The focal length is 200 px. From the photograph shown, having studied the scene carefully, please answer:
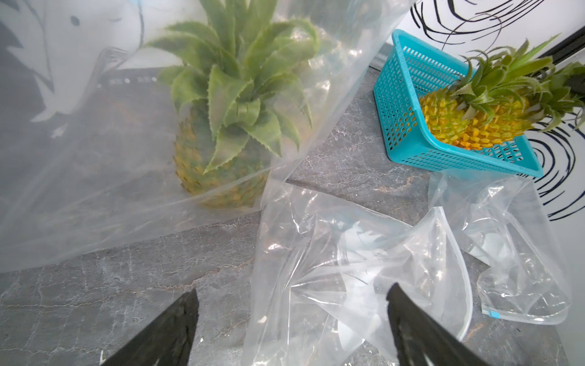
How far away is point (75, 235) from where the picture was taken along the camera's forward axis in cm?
20.2

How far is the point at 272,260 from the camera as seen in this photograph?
0.264m

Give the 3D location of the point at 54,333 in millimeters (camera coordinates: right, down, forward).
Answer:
(-204, 120, 175)

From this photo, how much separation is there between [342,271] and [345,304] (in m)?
0.039

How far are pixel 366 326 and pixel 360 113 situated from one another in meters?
0.367

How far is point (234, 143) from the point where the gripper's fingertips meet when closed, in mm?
86

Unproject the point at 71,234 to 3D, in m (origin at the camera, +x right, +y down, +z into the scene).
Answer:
(-0.217, 0.045, 0.201)

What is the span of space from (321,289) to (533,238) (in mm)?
357

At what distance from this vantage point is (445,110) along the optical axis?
33.1 centimetres

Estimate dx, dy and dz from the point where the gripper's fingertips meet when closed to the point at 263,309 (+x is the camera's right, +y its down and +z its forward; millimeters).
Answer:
(-32, 86, 145)

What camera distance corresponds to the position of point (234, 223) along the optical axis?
0.262m

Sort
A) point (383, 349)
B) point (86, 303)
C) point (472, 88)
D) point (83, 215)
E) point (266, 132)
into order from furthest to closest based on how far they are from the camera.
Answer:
point (472, 88)
point (383, 349)
point (83, 215)
point (86, 303)
point (266, 132)

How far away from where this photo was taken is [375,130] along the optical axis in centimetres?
43.8

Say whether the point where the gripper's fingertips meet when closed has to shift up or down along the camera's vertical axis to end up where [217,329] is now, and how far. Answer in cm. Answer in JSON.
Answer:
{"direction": "down", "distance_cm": 9.3}

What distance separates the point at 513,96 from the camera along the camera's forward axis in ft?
0.942

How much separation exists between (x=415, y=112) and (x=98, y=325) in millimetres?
460

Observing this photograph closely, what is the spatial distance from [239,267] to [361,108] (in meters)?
0.387

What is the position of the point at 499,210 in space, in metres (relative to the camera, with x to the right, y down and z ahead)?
(0.314, 0.036, 0.305)

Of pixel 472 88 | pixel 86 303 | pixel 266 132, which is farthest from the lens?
pixel 472 88

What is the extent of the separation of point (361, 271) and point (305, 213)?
0.383ft

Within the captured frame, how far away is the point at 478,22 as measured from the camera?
470 millimetres

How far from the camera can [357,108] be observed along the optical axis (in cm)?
44.3

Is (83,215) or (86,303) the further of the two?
(83,215)

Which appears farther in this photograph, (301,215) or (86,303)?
(301,215)

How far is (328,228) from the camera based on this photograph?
12.22 inches

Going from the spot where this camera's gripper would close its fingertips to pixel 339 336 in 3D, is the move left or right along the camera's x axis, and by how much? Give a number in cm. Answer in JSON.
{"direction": "right", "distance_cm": 6.2}

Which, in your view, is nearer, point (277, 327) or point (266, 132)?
point (266, 132)
